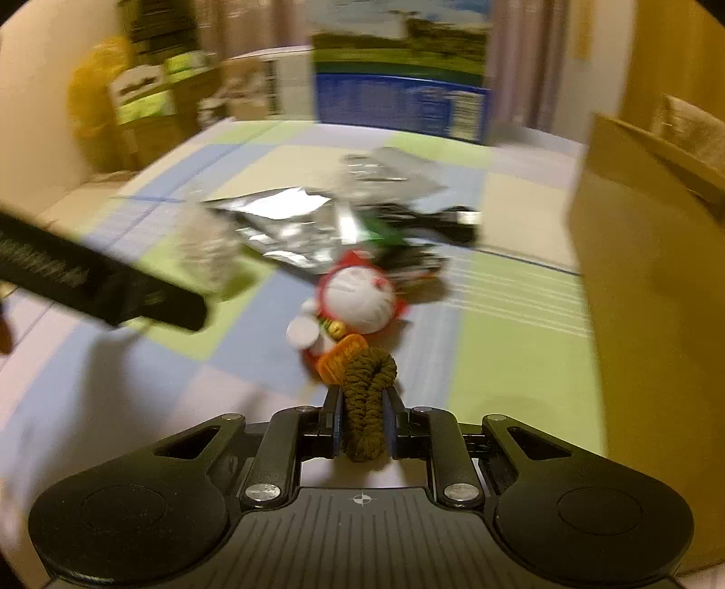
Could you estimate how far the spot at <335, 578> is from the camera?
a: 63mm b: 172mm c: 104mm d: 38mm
d

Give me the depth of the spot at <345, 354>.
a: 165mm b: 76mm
a

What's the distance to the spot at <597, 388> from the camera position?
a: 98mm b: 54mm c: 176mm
c

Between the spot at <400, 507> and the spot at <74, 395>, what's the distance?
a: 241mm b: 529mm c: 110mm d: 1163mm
a

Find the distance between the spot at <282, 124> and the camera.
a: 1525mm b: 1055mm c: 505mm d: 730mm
c

